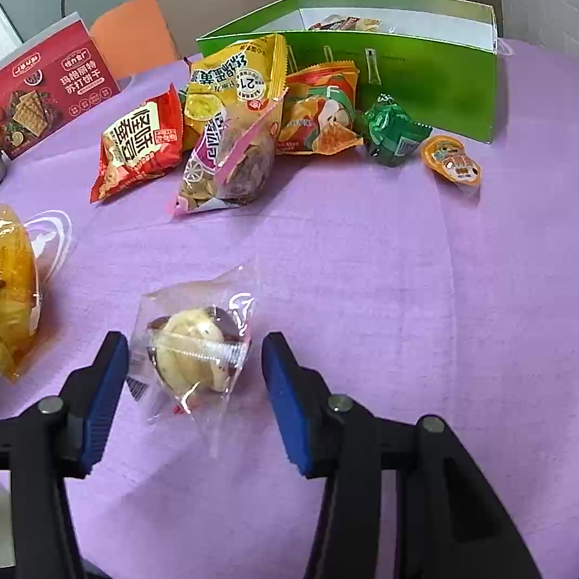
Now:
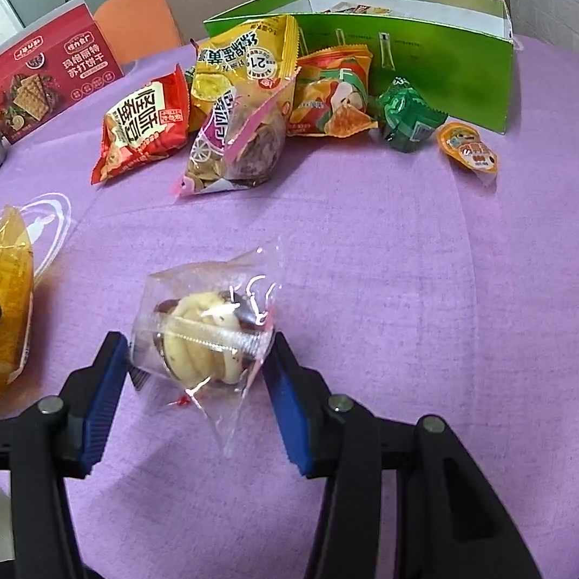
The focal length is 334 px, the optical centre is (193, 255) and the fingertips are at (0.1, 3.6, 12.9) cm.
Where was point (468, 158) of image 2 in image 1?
[451, 171]
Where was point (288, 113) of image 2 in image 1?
[276, 133]
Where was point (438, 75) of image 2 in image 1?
[423, 87]
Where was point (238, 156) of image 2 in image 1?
[227, 178]
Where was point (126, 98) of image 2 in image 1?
[122, 118]
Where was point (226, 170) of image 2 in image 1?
[217, 190]
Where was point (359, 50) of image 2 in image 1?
[346, 66]
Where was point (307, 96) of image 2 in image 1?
[295, 114]
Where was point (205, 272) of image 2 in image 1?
[193, 291]
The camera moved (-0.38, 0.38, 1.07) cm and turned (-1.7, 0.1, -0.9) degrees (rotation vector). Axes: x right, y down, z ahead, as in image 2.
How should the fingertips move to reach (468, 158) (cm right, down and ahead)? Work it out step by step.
In image 1: (451, 171)
Lens distortion: too large to triangulate
Estimated depth ≈ 12.5 cm
Right of the camera ≈ 14.5 cm
Down from the camera ≈ -5.1 cm
Offset = (right, down, depth) - fingertips = (14.5, -5.1, 12.5) - (0.1, 3.6, 12.9) = (14.4, -8.7, -0.4) cm
If I closed now, would that point be between the fingertips? no
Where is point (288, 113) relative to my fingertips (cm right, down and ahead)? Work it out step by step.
In image 1: (276, 133)
Lens distortion: too large to triangulate
Estimated depth ≈ 18.0 cm
Right of the camera ≈ 5.6 cm
Down from the camera ≈ -8.5 cm
Offset = (right, down, depth) - fingertips = (5.6, -8.5, 18.0) - (0.1, 3.6, 12.9) = (5.5, -12.1, 5.1) cm
If I closed now, would that point be between the fingertips? no
